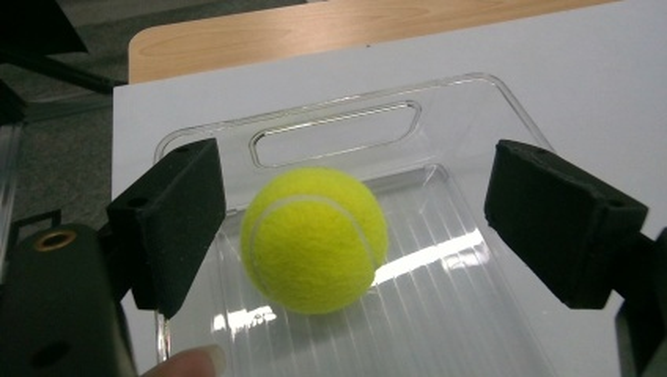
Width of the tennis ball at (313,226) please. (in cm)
5.8 cm

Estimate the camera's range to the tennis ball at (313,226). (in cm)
12.7 cm

